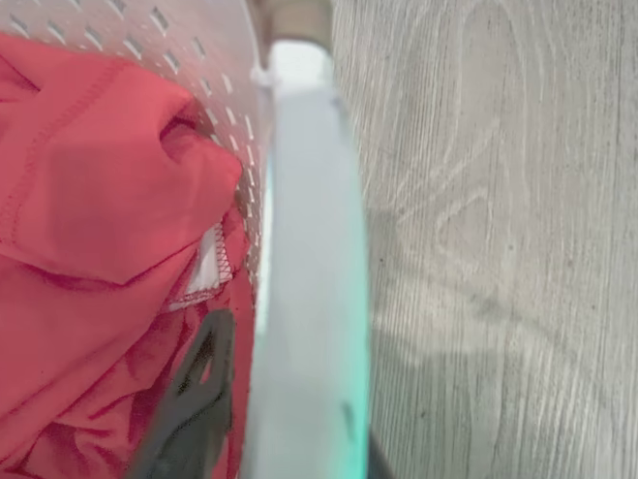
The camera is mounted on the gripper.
| pixel (163,71) range from camera (cm) | 13.6 |
| distance from camera to pixel (370,49) (cm) | 27.0 |
| more distant of pixel (104,226) / pixel (479,410) | pixel (479,410) |
| pixel (547,344) depth value (cm) | 25.2 |
| depth order pixel (140,112) vs pixel (346,31) - farther | pixel (346,31) |
